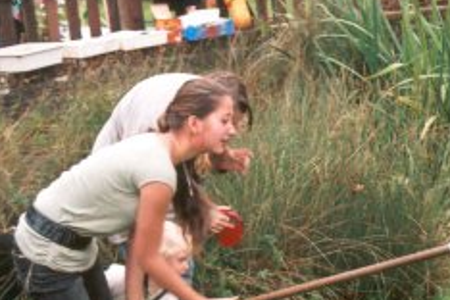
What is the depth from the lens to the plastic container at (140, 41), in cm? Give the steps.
Opposite edges: (114, 38), (167, 33)
Actual size across the view: about 35.3 cm
Size in the image = sqrt((167 - 114)^2 + (38 - 33)^2) = 53 px
Focal length: about 1510 px
Depth = focal length * actual size / size in the image = 1510 * 35.3 / 53 = 1005.7 cm
